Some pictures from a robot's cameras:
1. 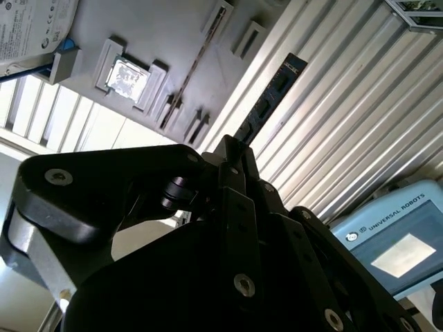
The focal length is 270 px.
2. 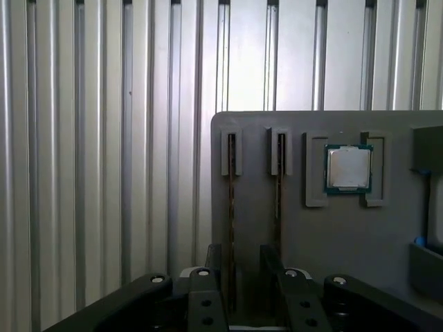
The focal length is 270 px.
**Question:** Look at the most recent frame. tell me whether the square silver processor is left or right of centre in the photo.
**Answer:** Right

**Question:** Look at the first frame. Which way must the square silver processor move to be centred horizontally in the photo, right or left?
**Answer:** Right

